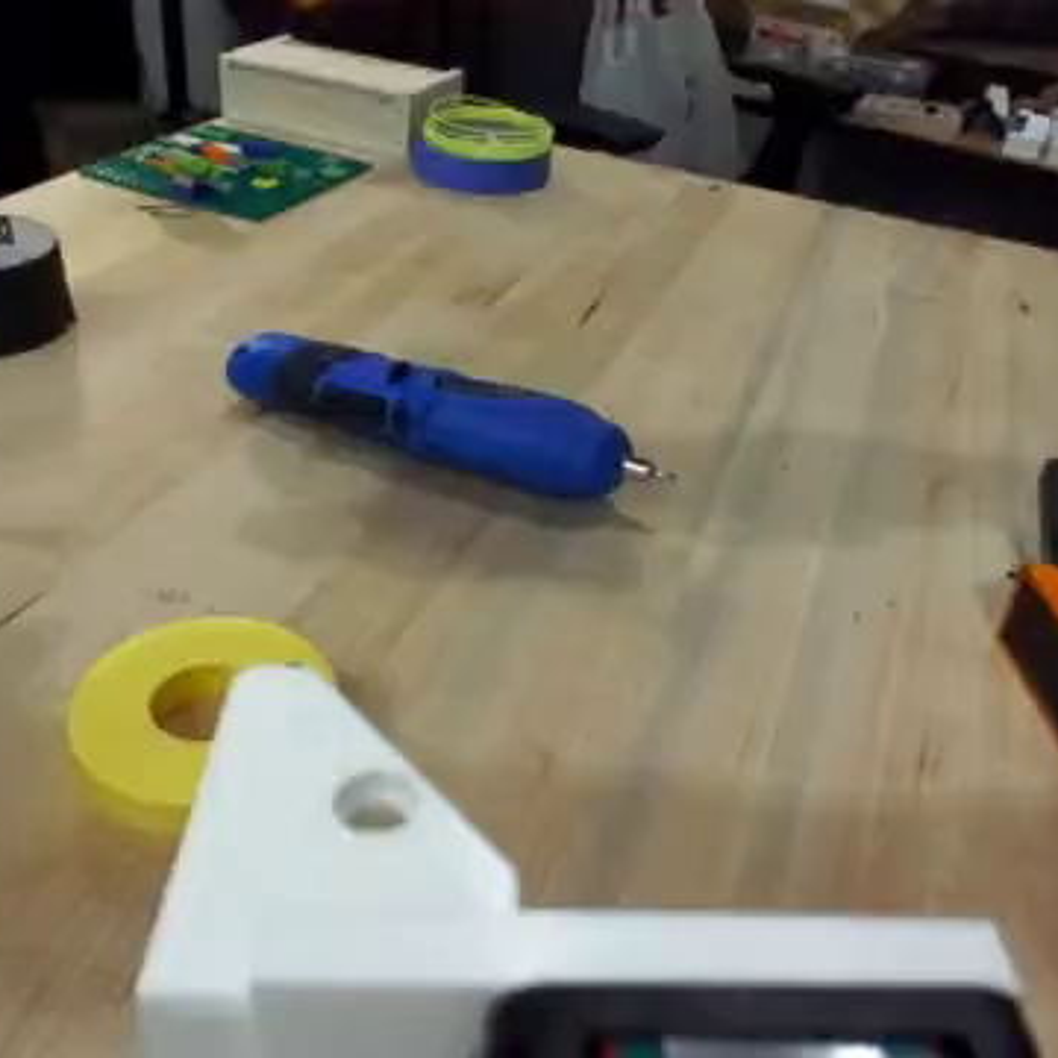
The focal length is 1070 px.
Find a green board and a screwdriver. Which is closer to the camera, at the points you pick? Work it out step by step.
Green board: at (289, 174), depth ≈ 83.0 cm
Screwdriver: at (483, 427), depth ≈ 49.0 cm
Comparison: 49.0 < 83.0
Closer to the camera: screwdriver
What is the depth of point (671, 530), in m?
0.497
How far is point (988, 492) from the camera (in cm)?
55.5
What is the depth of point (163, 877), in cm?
32.3
